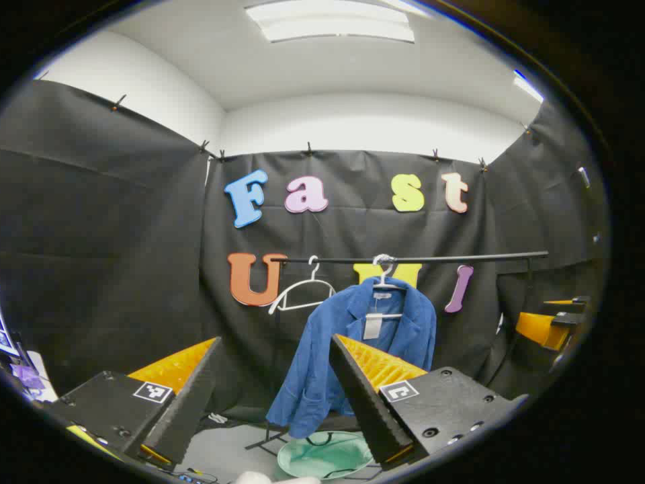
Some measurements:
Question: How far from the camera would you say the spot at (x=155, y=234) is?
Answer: 71.8 cm

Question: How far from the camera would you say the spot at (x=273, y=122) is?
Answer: 156.1 cm

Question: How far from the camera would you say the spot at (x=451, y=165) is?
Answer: 103.7 cm

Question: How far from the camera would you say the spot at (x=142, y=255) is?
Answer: 64.3 cm

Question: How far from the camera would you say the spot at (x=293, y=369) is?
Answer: 47.1 cm

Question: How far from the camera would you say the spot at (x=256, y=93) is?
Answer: 151.9 cm

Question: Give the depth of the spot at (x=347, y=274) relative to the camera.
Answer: 97.3 cm

